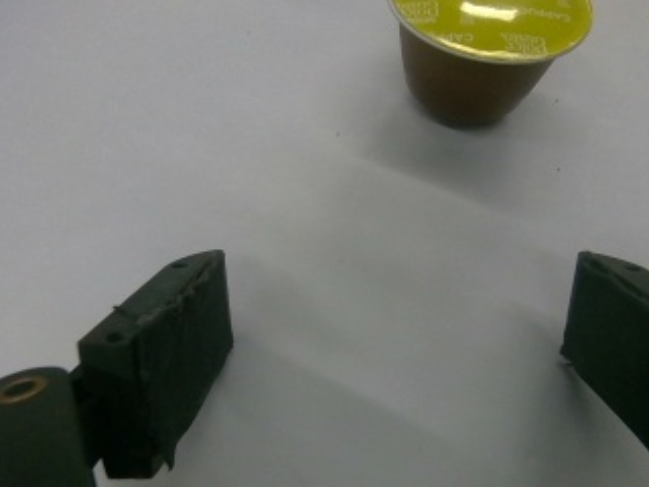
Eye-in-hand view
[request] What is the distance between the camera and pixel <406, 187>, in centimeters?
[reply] 12.7
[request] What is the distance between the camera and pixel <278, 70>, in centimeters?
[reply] 15.3
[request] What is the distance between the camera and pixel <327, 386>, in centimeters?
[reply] 10.1
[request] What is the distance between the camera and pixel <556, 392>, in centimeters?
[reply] 9.9
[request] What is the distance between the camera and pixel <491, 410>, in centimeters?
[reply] 9.7
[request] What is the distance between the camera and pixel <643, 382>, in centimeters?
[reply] 6.6
